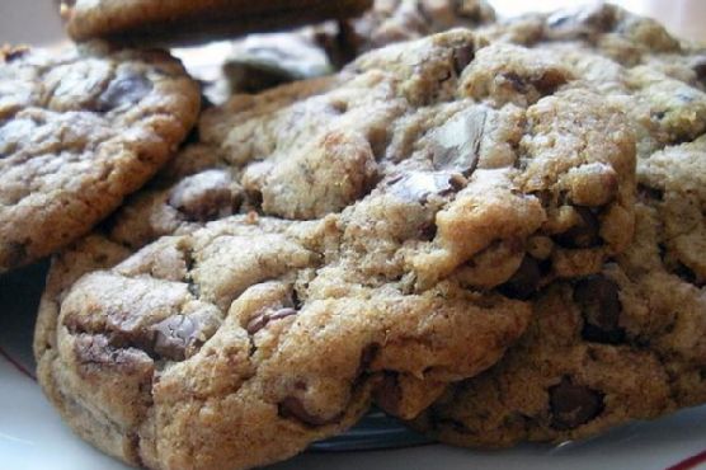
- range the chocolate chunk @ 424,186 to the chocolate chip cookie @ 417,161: 1 centimeter
